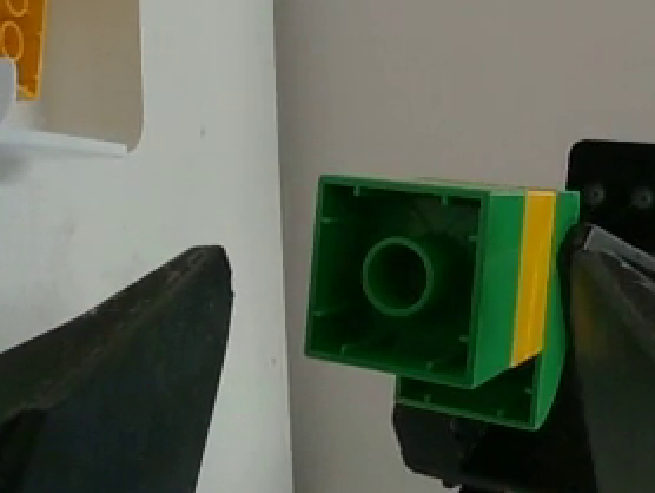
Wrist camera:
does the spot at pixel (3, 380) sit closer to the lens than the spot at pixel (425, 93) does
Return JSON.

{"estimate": true}

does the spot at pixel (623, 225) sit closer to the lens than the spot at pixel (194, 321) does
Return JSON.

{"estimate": false}

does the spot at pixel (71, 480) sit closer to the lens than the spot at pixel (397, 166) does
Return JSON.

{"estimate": true}

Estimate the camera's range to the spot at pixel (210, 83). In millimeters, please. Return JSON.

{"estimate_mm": 582}

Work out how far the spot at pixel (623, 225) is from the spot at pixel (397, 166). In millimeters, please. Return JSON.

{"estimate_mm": 442}

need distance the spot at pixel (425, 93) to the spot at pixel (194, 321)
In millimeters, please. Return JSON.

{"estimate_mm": 647}

